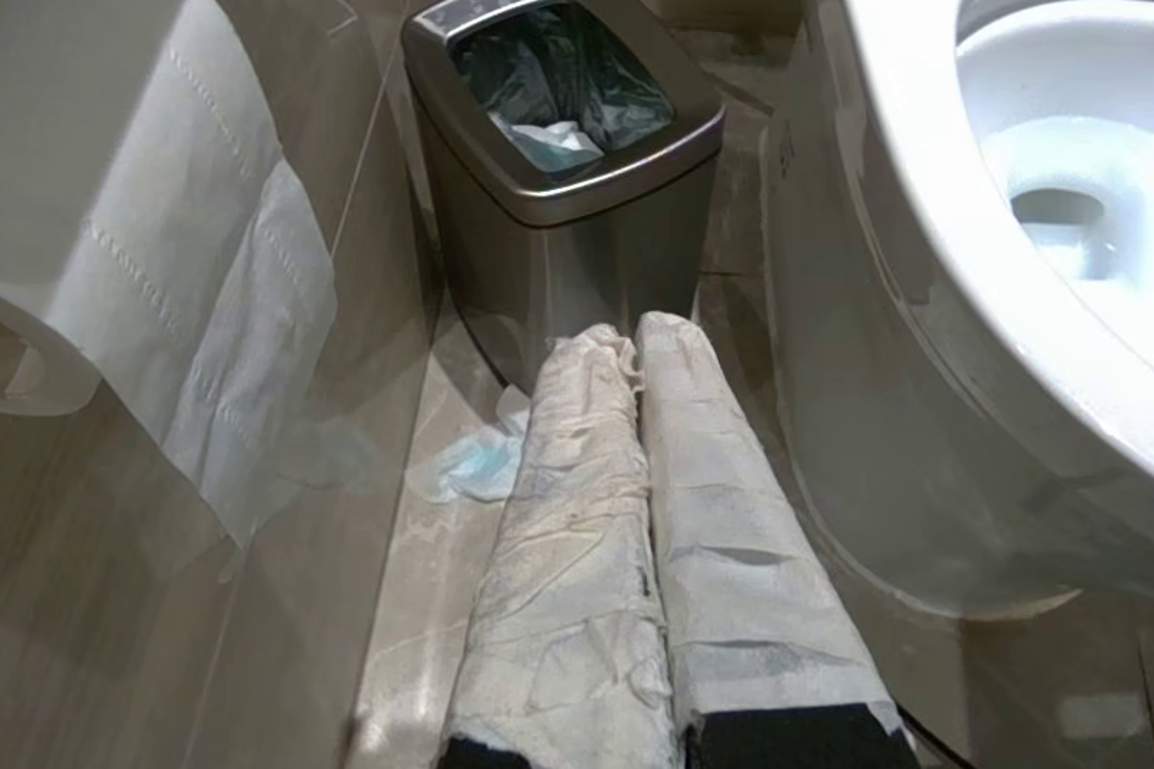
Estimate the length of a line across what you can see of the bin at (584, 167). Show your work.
Physical span ≈ 22.6 cm
Endpoints: (432, 197), (720, 141)
Span in the image = √((720 - 432)² + (197 - 141)²) = 293 px
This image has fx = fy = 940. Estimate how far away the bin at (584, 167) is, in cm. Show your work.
Depth = focal length × physical span / span in the image = 940 × 22.6 / 293 = 72.5 cm
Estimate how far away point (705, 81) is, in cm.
67.2
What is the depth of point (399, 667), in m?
0.75
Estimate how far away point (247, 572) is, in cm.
52.6
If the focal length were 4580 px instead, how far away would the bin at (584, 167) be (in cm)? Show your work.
Depth = focal length × physical span / span in the image = 4580 × 22.6 / 293 = 353.3 cm
